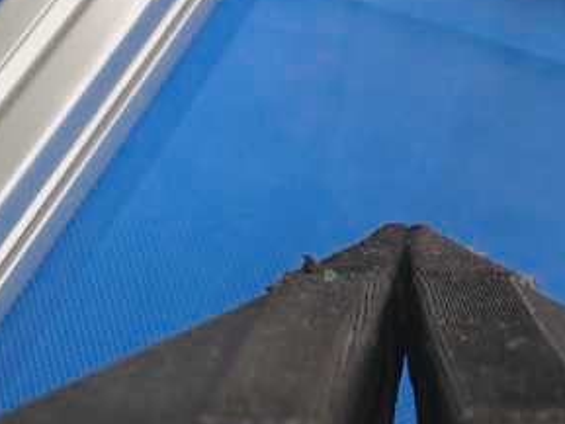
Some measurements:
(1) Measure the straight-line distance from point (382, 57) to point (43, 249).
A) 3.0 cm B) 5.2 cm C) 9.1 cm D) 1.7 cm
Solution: C
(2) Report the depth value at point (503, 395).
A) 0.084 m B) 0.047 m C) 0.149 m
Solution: A
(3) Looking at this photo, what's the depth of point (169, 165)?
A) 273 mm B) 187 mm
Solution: A
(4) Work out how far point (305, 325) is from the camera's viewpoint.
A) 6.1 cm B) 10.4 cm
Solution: B
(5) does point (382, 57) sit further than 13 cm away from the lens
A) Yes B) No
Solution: A
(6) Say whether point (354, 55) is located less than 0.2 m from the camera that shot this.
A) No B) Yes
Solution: A
